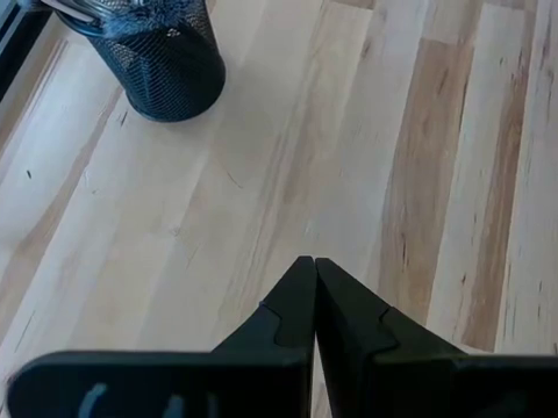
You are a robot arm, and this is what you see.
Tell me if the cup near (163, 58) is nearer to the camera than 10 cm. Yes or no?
No
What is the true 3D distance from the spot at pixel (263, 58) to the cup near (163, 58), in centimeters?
About 10 cm
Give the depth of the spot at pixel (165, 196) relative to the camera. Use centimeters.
About 28 cm
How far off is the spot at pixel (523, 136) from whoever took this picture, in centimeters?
About 28 cm
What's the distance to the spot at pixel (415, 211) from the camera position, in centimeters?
About 26 cm
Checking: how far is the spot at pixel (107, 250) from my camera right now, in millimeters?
About 265 mm
